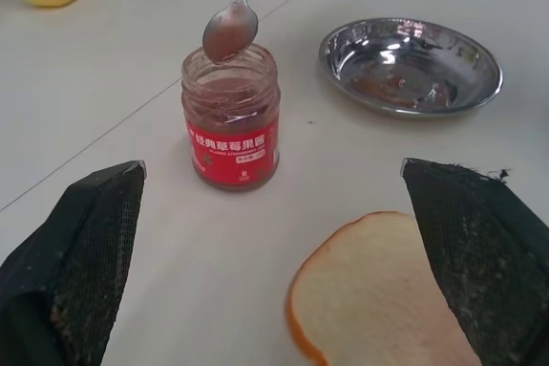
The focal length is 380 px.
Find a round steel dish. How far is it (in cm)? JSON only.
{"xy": [403, 67], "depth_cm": 33.6}
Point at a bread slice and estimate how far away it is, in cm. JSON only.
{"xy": [368, 306], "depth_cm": 18.7}
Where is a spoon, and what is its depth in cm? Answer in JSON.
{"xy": [231, 29], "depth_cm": 20.7}
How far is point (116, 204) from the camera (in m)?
0.08
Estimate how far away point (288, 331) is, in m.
0.19
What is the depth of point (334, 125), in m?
0.30
